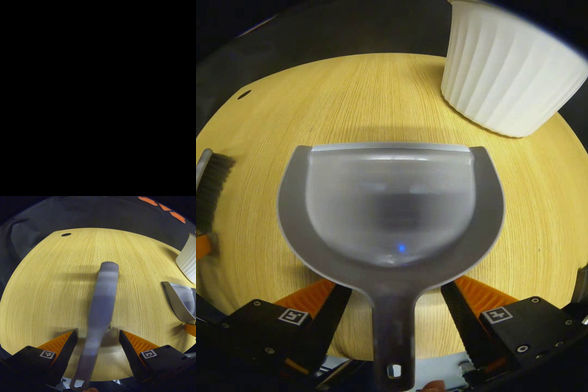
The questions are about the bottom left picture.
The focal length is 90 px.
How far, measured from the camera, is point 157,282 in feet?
0.725

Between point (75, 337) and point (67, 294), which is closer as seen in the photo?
point (75, 337)

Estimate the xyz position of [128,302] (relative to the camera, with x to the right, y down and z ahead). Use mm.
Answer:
(71, 21, 189)

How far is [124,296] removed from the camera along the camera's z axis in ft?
0.640

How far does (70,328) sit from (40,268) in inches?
9.11

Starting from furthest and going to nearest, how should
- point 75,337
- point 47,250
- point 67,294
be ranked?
point 47,250 > point 67,294 > point 75,337

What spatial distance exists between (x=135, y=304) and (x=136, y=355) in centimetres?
14.0

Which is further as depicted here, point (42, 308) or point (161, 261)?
point (161, 261)

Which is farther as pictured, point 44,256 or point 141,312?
point 44,256

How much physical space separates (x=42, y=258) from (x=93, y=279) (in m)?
0.235

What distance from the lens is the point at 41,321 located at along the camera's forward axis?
0.156m

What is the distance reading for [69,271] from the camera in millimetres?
224

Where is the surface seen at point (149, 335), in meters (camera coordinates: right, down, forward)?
(0.119, 0.107, 0.151)

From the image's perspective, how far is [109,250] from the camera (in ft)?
0.928

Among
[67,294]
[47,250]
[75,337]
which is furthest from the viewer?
[47,250]

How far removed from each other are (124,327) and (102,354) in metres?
0.081

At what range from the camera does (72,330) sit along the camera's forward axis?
0.502 feet

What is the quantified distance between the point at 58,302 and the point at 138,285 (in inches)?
8.12

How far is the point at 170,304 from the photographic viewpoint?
0.187 meters

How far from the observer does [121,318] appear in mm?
170

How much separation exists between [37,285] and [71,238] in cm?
33.3

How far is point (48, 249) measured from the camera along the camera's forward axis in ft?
0.945

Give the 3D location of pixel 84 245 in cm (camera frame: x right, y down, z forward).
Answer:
(-5.4, -22.2, 29.6)
